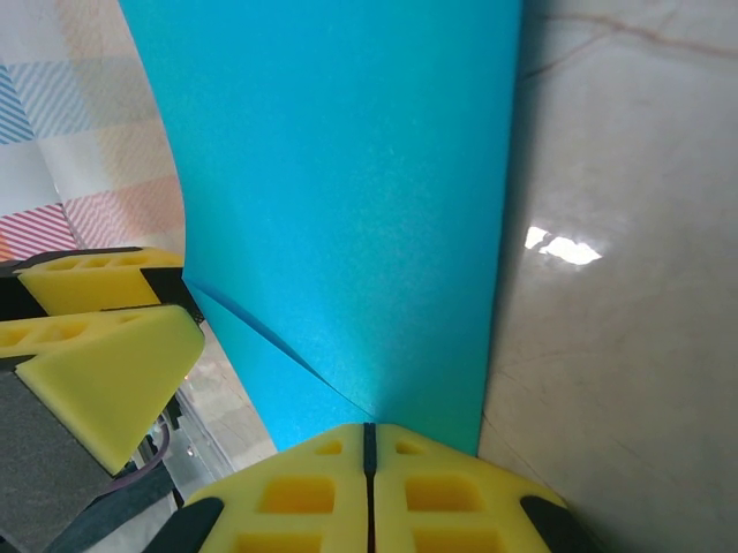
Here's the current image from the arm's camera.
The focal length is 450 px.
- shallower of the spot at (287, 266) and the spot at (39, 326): spot at (287, 266)
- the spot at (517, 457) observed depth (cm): 6.7
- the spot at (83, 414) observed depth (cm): 10.5
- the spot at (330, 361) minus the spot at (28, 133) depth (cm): -47.1
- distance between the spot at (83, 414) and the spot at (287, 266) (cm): 6.1
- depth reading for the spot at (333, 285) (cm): 8.3
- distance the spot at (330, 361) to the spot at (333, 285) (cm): 2.1
